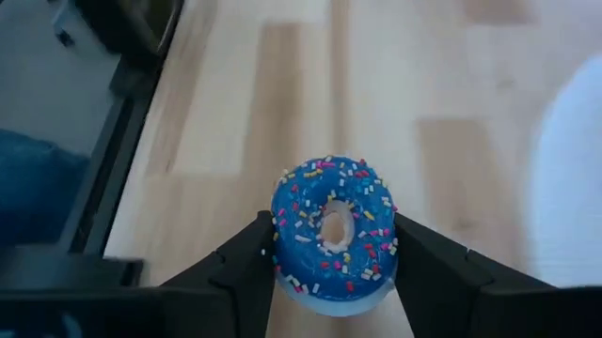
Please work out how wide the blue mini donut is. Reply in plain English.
It's about 4 centimetres across.
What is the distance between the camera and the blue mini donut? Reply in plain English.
About 9 centimetres from the camera.
